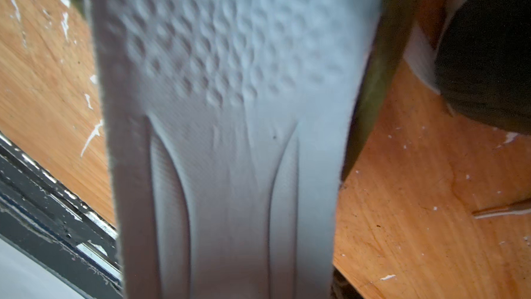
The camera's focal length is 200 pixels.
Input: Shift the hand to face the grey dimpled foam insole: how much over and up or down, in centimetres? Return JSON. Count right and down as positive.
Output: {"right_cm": 0.1, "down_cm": -7.3}
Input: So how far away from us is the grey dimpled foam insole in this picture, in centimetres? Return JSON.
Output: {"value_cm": 5.2}
